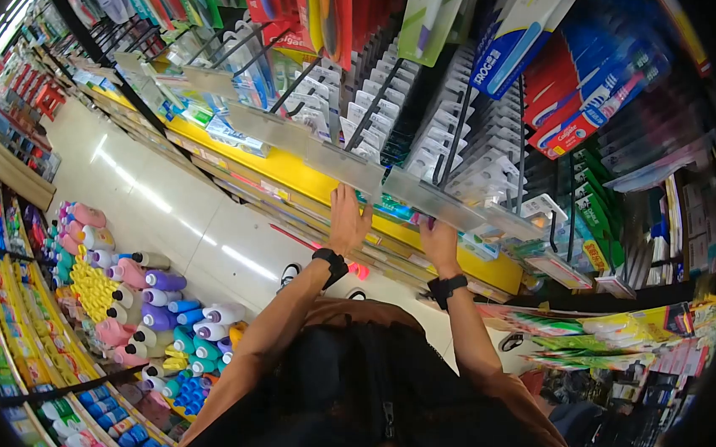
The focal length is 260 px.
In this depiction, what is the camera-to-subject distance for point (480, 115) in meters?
0.388

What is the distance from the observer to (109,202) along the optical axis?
1.161 meters

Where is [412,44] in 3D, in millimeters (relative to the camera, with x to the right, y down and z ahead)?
(54, -169, 200)

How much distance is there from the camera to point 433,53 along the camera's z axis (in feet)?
0.661

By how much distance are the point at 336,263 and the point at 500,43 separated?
40.8cm

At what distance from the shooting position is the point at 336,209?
0.527 meters

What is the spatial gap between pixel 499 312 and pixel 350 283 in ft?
2.638

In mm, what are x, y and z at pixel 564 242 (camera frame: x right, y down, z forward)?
(399, 41, 382)

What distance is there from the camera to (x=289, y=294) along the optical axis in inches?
14.91

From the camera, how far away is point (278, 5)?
213 mm

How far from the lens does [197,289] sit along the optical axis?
124.9 centimetres

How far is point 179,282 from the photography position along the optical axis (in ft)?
3.821

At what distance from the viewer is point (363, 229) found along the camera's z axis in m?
0.493

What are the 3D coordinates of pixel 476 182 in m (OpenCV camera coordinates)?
(0.181, -0.061, 0.362)

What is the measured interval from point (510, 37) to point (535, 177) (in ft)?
1.350

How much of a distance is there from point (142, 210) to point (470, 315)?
5.607 ft
